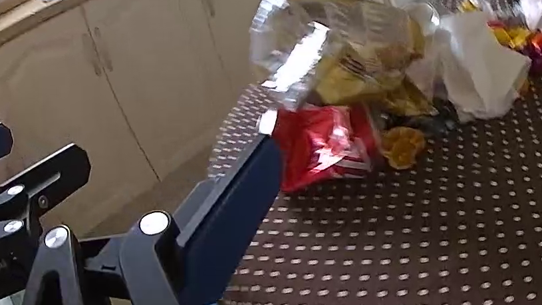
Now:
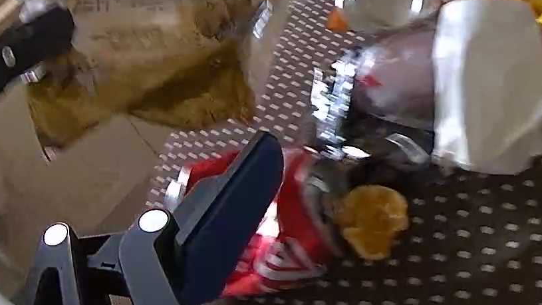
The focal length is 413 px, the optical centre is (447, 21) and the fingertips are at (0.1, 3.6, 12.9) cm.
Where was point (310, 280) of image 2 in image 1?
[362, 176]
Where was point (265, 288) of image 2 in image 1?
[333, 173]
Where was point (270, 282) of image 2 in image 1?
[338, 168]
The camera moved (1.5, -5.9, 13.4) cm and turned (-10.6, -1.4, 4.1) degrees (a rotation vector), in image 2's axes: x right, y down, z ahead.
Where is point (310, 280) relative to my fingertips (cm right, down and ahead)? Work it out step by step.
In image 1: (362, 176)
Lens distortion: too large to triangulate
Depth ≈ 15.1 cm
Right of the camera ≈ -6.2 cm
Down from the camera ≈ 11.7 cm
Offset = (right, down, depth) - fingertips = (-6.2, 11.7, 15.1) - (0.1, 3.6, 12.9) = (-6.3, 8.1, 2.2) cm
Between the fingers? no
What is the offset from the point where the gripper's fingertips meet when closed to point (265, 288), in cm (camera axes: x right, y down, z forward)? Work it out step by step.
In image 1: (333, 173)
Lens distortion: too large to triangulate
Depth ≈ 14.2 cm
Right of the camera ≈ -8.1 cm
Down from the camera ≈ 11.9 cm
Offset = (right, down, depth) - fingertips = (-8.1, 11.9, 14.2) - (0.1, 3.6, 12.9) = (-8.2, 8.3, 1.3) cm
Between the fingers? no
